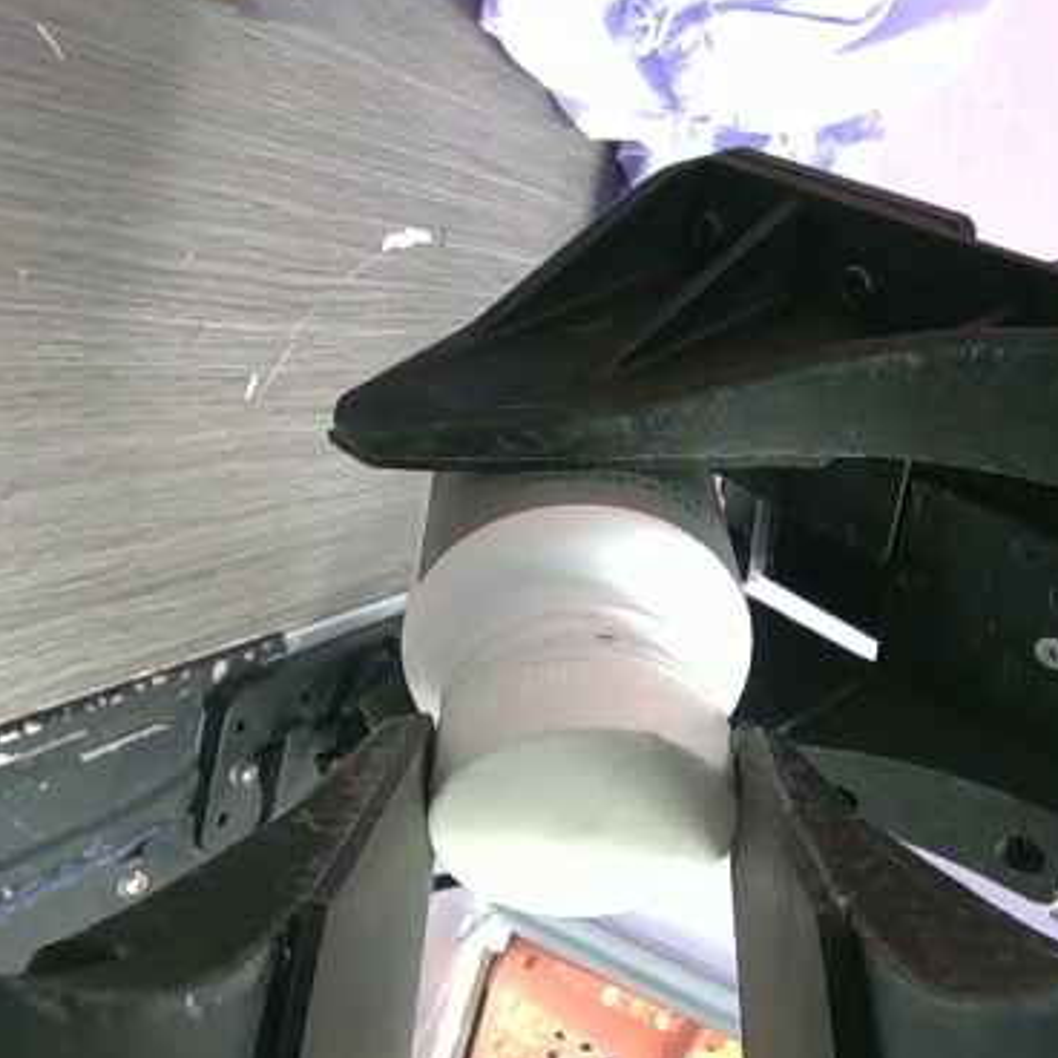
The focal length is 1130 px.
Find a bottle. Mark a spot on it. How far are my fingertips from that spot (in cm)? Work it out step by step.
Where the fingertips would meet: at (573, 749), depth: about 14.9 cm
Bottle: at (579, 613), depth: about 14.2 cm
Forward = object depth - fingertip depth = 14.2 - 14.9 = -0.7 cm
Right of the fingertips: about 0.1 cm
Down from the fingertips: about -1.8 cm
Distance = sqrt(forward^2 + right^2 + down^2) = sqrt((-0.7)^2 + 0.1^2 + (-1.8)^2) = 1.9 cm
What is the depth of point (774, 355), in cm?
16.3
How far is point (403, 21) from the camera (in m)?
0.358
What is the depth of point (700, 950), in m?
0.788
